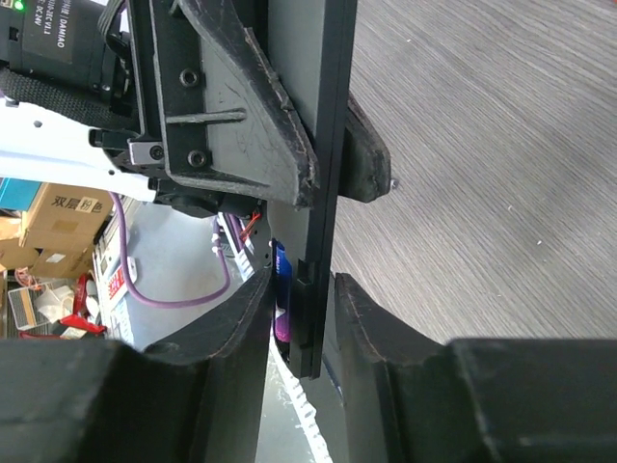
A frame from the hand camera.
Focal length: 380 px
i need the depth for the purple-blue battery at pixel column 281, row 290
Give it in millimeters. A rough figure will do.
Answer: About 137 mm.
i need the depth for the point at column 343, row 17
Give it in millimeters. A rough figure will do.
Answer: About 86 mm.
i need the depth for the point at column 200, row 313
Give it in millimeters. A rough figure will do.
Answer: About 571 mm.
i need the depth for the point at column 535, row 202
Give it in millimeters. A rough figure will do.
Answer: About 284 mm.
i need the depth for the point at column 98, row 114
Give it in millimeters. A rough figure will do.
Answer: About 217 mm.
i need the depth for the point at column 93, row 55
Give it in millimeters. A rough figure will do.
Answer: About 191 mm.
